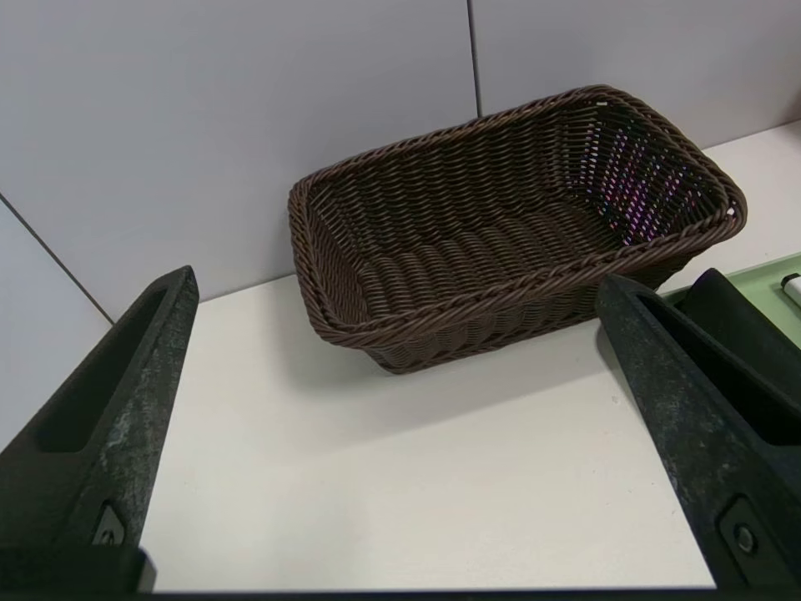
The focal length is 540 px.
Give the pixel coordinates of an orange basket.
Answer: I don't see the orange basket anywhere in the frame.
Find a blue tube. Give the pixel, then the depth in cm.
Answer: I can't answer that: there isn't a blue tube in the photo.
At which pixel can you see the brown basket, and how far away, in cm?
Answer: (509, 225), 50.6 centimetres
